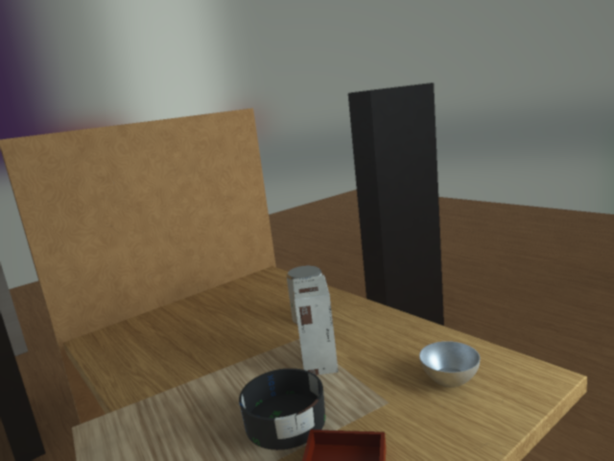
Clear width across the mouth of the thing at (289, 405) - 11.5 centimetres
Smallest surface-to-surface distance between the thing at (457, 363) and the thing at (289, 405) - 16.2 centimetres
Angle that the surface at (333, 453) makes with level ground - 0 deg
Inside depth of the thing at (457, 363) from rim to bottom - 3.7 centimetres
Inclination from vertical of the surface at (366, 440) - 0 deg
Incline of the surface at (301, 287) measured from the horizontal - 0 deg
